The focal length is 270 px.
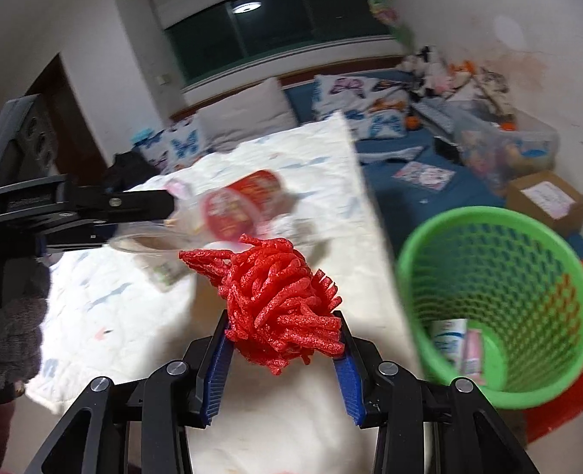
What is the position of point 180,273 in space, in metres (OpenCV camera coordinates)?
(-0.139, 0.044, 0.309)

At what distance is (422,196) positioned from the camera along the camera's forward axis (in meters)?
0.812

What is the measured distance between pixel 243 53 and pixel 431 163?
81.79 inches

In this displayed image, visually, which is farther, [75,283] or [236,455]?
[75,283]

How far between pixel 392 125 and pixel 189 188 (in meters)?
1.262

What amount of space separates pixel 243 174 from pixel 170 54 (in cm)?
247.4

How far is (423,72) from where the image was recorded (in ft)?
4.013

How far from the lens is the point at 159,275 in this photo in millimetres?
292

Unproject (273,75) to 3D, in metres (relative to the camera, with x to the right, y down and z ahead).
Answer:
(-0.144, -1.458, 2.062)

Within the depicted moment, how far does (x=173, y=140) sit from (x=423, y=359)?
1.923 metres

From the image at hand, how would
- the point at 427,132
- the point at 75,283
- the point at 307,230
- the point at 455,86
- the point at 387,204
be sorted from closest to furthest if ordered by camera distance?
the point at 307,230 → the point at 75,283 → the point at 387,204 → the point at 455,86 → the point at 427,132

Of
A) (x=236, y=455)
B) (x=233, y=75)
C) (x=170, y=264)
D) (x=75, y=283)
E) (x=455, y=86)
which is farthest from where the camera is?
(x=233, y=75)

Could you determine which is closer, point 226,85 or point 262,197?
point 262,197

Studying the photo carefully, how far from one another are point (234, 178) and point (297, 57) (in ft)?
6.724

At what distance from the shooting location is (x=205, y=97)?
2.218 meters

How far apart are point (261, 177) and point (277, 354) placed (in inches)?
10.60

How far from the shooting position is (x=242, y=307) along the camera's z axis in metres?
0.099

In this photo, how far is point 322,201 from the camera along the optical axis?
35.8cm

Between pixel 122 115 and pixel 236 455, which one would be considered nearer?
pixel 236 455

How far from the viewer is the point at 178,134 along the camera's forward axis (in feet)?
5.411

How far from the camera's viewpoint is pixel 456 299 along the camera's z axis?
386 mm

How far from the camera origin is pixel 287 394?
0.549ft

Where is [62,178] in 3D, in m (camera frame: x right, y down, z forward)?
(-0.108, -0.030, 0.088)
